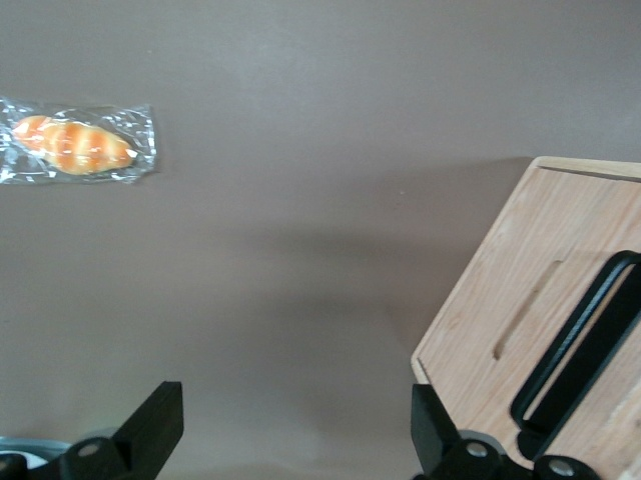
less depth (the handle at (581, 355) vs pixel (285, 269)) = handle at (581, 355)
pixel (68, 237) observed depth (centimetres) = 50.3
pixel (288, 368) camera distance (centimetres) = 58.5
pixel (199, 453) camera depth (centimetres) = 61.8
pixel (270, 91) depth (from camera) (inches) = 18.7
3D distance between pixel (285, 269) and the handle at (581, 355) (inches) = 13.8
